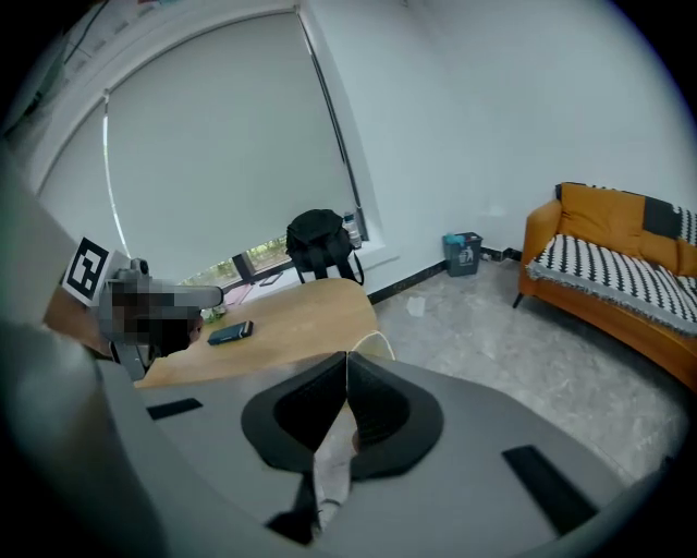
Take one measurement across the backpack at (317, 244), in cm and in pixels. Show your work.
True size ~ 38.2 cm
Opposite edges: (286, 247), (349, 243)
Size in the image = sqrt((349 - 286)**2 + (247 - 243)**2) = 63 px
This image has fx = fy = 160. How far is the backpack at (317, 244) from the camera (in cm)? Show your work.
Distance from the camera = focal length * true size / size in the image = 160 * 38.2 / 63 = 97.0 cm
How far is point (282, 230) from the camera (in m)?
1.000
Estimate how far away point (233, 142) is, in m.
0.711
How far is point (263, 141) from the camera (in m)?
0.773
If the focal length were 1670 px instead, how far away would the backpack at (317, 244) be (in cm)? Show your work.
Distance from the camera = focal length * true size / size in the image = 1670 * 38.2 / 63 = 1012.6 cm
